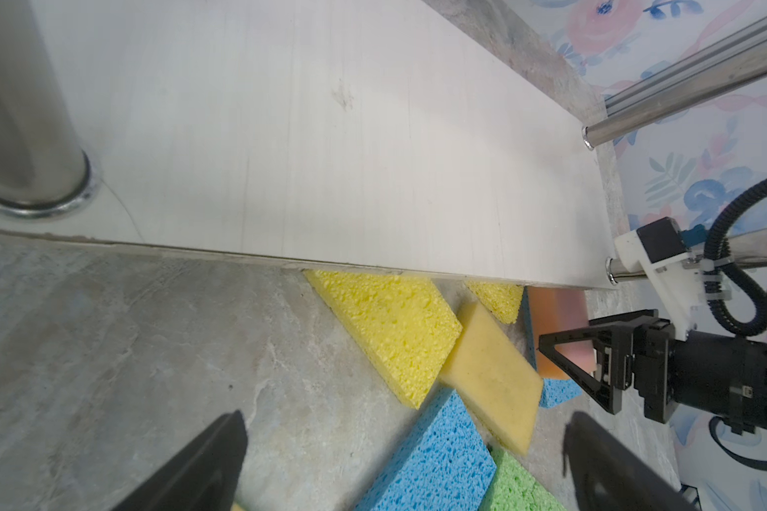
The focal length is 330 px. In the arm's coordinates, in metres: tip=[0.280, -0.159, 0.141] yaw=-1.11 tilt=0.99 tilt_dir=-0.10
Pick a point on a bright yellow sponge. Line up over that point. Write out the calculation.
Bright yellow sponge: pixel (393, 311)
Going straight down, the gripper lands at: (264, 391)
Error right in the picture ≈ 0.080 m
Error up in the picture ≈ 0.046 m
Picture right, in the arm's axes = (cos(yaw), sin(yaw)) = (cos(-1.11), sin(-1.11)) = (0.445, -0.896)
Picture up, in the arm's axes = (-sin(yaw), cos(yaw)) = (0.896, 0.445)
Move = error right * picture right + error up * picture up = 0.080 * (0.445, -0.896) + 0.046 * (0.896, 0.445) = (0.077, -0.051) m
New position = tip + move = (0.280, -0.159) + (0.077, -0.051) = (0.357, -0.210) m
Distance to move = sqrt(0.077^2 + (-0.051)^2) = 0.092 m
Lined up before moving (within 0.02 m)? 0.092 >= 0.02, so no
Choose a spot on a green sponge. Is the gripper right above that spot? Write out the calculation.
Green sponge: pixel (519, 505)
Going straight down, the gripper lands at: (264, 391)
Error right in the picture ≈ 0.212 m
Error up in the picture ≈ -0.094 m
Picture right, in the arm's axes = (cos(yaw), sin(yaw)) = (cos(-1.11), sin(-1.11)) = (0.445, -0.896)
Picture up, in the arm's axes = (-sin(yaw), cos(yaw)) = (0.896, 0.445)
Move = error right * picture right + error up * picture up = 0.212 * (0.445, -0.896) + (-0.094) * (0.896, 0.445) = (0.010, -0.232) m
New position = tip + move = (0.280, -0.159) + (0.010, -0.232) = (0.290, -0.391) m
Distance to move = sqrt(0.010^2 + (-0.232)^2) = 0.232 m
Lined up (within 0.02 m)? 0.232 >= 0.02, so no
